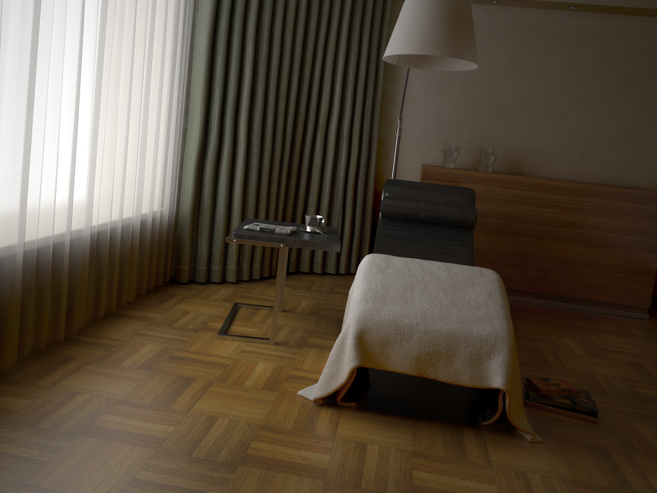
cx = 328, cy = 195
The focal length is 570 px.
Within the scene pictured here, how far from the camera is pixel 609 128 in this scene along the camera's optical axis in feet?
14.1

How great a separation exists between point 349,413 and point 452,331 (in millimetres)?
491

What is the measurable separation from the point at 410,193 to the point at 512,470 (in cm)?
192

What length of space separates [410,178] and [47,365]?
119 inches

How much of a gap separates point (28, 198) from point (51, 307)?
51 cm

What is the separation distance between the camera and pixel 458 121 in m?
4.46

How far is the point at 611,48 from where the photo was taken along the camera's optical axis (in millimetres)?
4265

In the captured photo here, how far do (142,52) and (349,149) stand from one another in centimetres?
183

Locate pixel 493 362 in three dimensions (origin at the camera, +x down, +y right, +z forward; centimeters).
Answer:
(60, 59, 202)

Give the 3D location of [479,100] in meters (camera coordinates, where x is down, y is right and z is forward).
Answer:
(-0.74, 1.18, 4.43)

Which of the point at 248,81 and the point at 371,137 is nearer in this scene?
the point at 248,81

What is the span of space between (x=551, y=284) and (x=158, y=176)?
2782mm

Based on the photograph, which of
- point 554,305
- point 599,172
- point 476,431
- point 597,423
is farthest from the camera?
point 599,172

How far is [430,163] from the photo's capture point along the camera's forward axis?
14.8 ft

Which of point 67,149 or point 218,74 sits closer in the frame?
point 67,149

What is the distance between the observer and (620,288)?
3968 mm

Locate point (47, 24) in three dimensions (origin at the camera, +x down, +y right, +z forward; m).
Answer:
(-0.63, -1.04, 2.10)

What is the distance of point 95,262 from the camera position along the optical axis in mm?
2695

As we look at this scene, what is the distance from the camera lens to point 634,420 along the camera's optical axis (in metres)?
2.31

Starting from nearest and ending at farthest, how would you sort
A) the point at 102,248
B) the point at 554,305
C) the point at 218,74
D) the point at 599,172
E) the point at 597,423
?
the point at 597,423, the point at 102,248, the point at 218,74, the point at 554,305, the point at 599,172

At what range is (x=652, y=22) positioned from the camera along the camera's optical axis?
4210 mm

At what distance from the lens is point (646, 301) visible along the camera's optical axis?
156 inches

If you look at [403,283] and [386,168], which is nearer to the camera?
[403,283]
